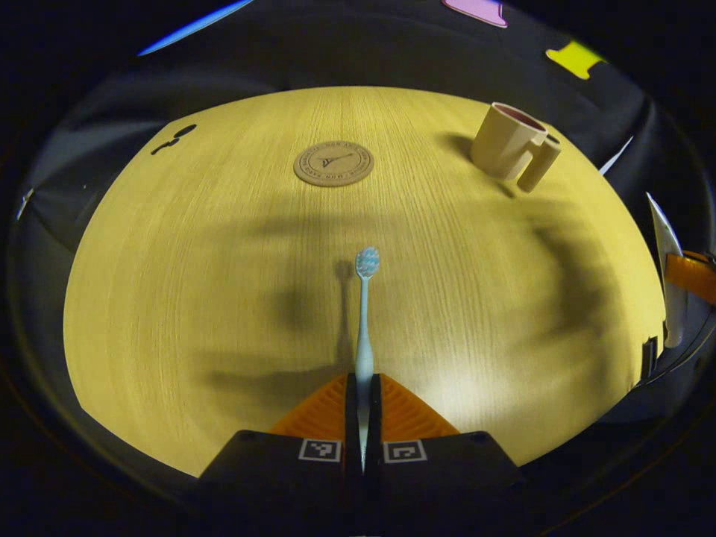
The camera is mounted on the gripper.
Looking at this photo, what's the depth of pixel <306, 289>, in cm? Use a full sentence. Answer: The camera sees pixel <306, 289> at a depth of 17.7 cm.
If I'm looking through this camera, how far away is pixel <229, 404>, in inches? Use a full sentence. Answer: The depth of pixel <229, 404> is 5.2 in.
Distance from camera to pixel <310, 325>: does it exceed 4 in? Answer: yes
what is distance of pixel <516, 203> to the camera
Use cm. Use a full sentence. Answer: From the viewpoint of this photo, pixel <516, 203> is 22.9 cm away.
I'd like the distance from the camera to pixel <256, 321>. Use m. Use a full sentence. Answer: The distance between the lens and pixel <256, 321> is 0.163 m.
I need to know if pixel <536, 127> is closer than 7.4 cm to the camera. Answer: no
